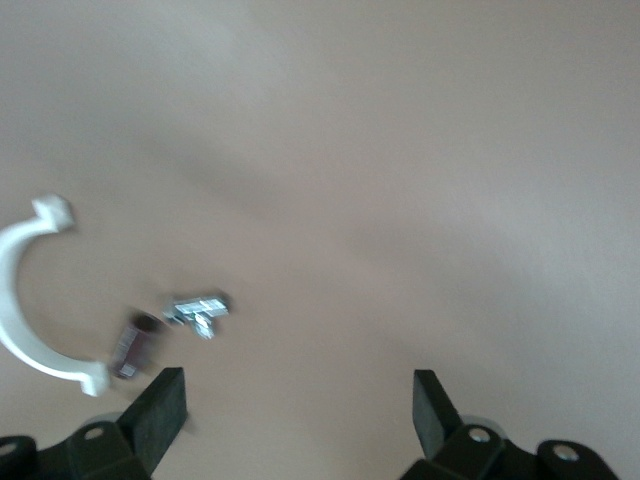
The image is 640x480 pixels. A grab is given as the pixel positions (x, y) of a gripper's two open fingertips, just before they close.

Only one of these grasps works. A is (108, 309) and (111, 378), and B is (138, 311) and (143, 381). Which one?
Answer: B

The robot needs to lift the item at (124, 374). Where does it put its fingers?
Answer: [[119, 339], [162, 357]]

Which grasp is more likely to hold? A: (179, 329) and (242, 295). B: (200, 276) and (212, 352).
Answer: B

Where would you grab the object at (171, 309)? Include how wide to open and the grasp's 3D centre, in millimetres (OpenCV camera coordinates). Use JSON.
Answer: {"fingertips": [[199, 344], [212, 278]], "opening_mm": 73, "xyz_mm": [-114, 67, 378]}

